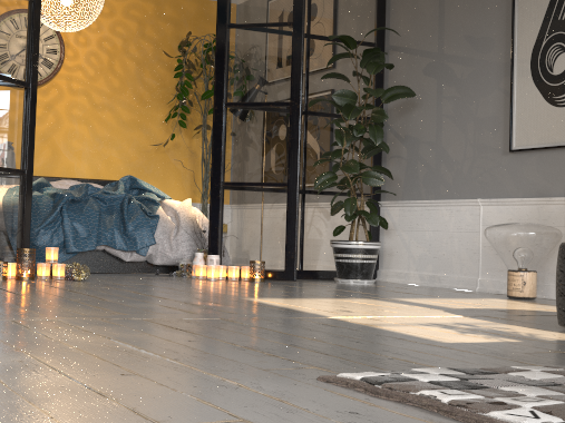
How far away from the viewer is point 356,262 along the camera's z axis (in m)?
6.79

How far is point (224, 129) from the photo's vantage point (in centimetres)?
685

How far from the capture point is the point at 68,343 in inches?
110

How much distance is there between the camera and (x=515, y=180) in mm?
6185

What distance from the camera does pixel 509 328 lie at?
3770 millimetres

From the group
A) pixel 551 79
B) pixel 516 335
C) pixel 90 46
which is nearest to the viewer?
pixel 516 335

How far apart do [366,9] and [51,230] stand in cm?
287

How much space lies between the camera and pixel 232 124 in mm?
6835

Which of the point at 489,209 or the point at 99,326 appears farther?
the point at 489,209

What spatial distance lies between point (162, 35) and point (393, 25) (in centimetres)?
291

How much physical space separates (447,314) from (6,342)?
7.12 ft

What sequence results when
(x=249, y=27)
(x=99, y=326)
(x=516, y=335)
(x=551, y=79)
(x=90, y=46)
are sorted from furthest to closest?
(x=90, y=46) → (x=249, y=27) → (x=551, y=79) → (x=516, y=335) → (x=99, y=326)

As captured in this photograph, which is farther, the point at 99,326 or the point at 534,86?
the point at 534,86

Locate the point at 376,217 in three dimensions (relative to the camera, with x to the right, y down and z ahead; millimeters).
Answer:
(642, 40, 6806)

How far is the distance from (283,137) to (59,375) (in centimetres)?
462

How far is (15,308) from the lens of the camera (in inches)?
151

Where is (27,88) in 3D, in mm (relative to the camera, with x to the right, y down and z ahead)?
(-1615, -779, 6167)

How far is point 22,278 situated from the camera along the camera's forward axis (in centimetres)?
577

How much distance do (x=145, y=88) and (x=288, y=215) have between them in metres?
3.29

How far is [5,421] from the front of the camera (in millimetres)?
1661

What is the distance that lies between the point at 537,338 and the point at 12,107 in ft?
12.4

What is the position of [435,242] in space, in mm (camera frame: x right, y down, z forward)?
(1056, 210, 6881)

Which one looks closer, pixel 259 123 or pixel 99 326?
pixel 99 326
